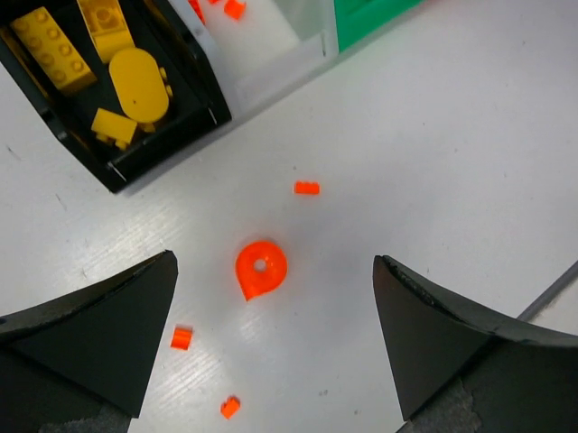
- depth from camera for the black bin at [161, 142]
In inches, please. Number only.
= 11.4
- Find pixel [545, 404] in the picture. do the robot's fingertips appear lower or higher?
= higher
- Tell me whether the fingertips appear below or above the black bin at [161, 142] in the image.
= below
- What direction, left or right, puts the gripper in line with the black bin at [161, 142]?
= left
